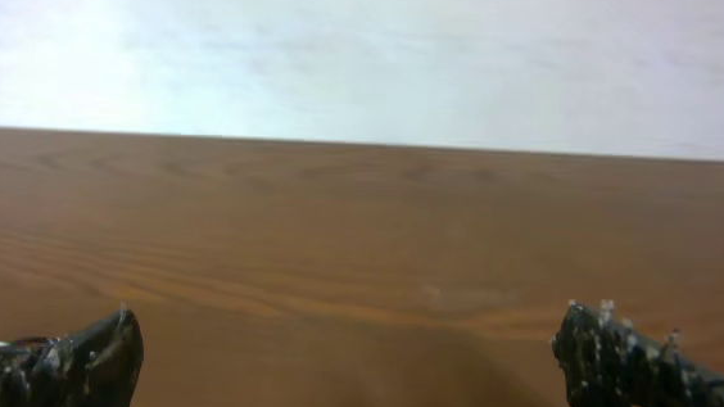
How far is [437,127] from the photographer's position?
62.0cm

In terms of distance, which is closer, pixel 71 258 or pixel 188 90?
pixel 71 258

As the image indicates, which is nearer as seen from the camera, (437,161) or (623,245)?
(623,245)

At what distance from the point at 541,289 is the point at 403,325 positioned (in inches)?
5.22

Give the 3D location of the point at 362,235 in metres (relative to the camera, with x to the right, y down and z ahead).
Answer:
(0.000, 0.034, 0.442)

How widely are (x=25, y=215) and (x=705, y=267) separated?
2.370ft

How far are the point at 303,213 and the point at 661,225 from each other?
0.39 m

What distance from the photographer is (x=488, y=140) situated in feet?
2.05

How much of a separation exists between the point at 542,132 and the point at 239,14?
0.46 metres

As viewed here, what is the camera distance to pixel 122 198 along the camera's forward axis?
0.50m

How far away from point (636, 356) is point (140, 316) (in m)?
0.36

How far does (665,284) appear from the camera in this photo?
38.5 cm

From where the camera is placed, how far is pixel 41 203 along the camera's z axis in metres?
0.49

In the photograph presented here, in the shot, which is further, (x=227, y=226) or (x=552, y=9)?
(x=552, y=9)

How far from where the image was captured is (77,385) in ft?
0.25

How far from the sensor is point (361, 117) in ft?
2.03

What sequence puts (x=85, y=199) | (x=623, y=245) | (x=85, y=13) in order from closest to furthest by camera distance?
(x=623, y=245)
(x=85, y=199)
(x=85, y=13)

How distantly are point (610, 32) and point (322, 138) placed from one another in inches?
15.97

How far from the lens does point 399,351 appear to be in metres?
0.32

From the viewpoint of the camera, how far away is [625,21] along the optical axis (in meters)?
0.53

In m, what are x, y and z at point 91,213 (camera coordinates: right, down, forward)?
(-0.316, 0.012, 0.468)

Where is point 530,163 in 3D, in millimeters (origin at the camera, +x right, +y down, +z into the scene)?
(235, -56, 591)

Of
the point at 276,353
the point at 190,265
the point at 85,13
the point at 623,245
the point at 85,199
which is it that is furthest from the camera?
the point at 85,13
